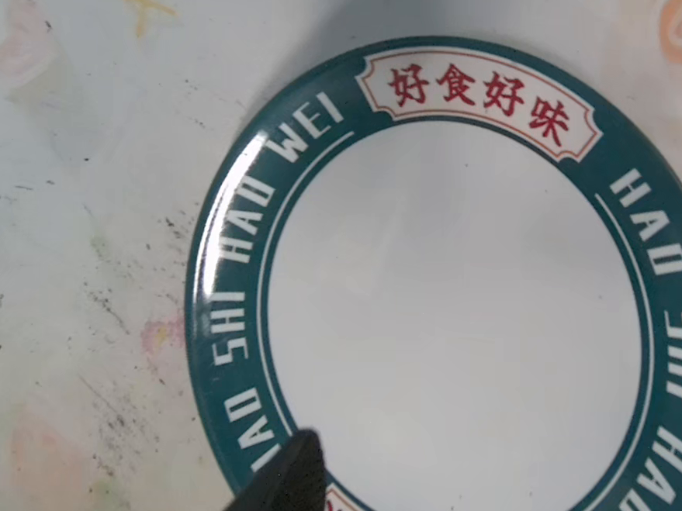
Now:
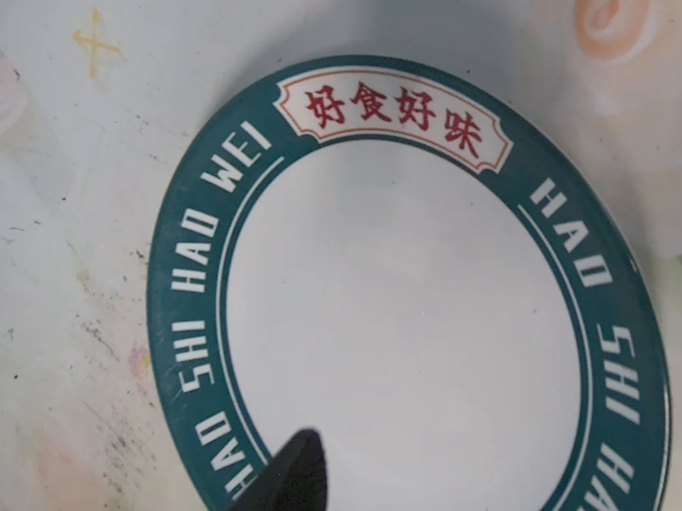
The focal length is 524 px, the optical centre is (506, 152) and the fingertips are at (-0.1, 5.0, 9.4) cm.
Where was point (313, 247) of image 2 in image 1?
[374, 224]
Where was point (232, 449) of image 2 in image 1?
[261, 427]
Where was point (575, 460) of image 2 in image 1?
[629, 443]
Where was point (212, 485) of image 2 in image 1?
[237, 464]
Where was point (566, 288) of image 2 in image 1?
[635, 275]
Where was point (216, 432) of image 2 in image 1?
[245, 408]
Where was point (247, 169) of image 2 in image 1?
[314, 140]
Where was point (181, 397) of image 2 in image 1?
[212, 370]
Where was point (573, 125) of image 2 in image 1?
[650, 123]
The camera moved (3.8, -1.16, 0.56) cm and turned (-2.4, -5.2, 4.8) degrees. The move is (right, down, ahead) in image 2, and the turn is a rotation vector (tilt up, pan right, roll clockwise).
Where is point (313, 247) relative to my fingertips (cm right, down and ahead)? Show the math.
Same point in image 1: (374, 224)
Lens distortion: small
Without the rotation = (374, 224) rotated by (2.4, 5.2, -4.8) degrees = (429, 209)
Parallax in x = 429 - 313 = 116 px
Pixels from centre = 429 - 506 = -77 px
Depth = (focal length * move right - pixels from centre * move ahead) / parallax = (524 * 3.8 - (-77) * 0.56) / 116 = (1991.2 - (-43.12)) / 116 = 2034.32 / 116 = 17.5 cm
Right of the camera ≈ -6.5 cm
Down from the camera ≈ 3.0 cm
Offset = (right, down, depth) - fingertips = (-6.5, 3.0, 17.5) - (-0.1, 5.0, 9.4) = (-6.4, -2.0, 8.1) cm
Between the fingers? no
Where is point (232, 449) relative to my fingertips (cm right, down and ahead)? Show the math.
Same point in image 1: (261, 427)
Lens distortion: small
Without the rotation = (261, 427) rotated by (2.4, 5.2, -4.8) degrees = (342, 407)
Parallax in x = 342 - 232 = 110 px
Pixels from centre = 342 - 506 = -164 px
Depth = (focal length * move right - pixels from centre * move ahead) / parallax = (524 * 3.8 - (-164) * 0.56) / 110 = (1991.2 - (-91.84)) / 110 = 2083.04 / 110 = 18.9 cm
Right of the camera ≈ -9.9 cm
Down from the camera ≈ 10.0 cm
Offset = (right, down, depth) - fingertips = (-9.9, 10.0, 18.9) - (-0.1, 5.0, 9.4) = (-9.8, 5.0, 9.5) cm
Between the fingers? no
